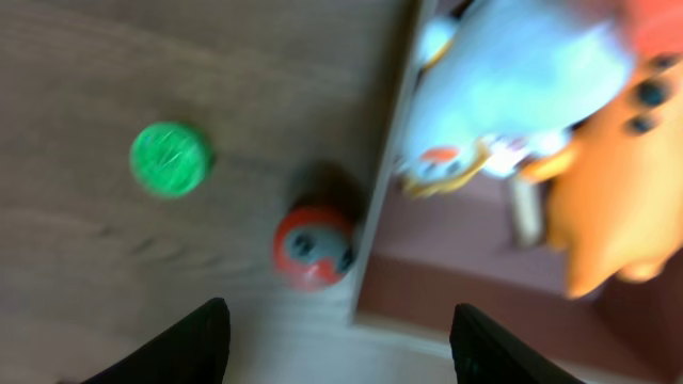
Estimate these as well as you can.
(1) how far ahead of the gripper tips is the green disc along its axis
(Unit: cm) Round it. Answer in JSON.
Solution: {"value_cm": 16}
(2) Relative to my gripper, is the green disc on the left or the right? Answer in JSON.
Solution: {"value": "left"}
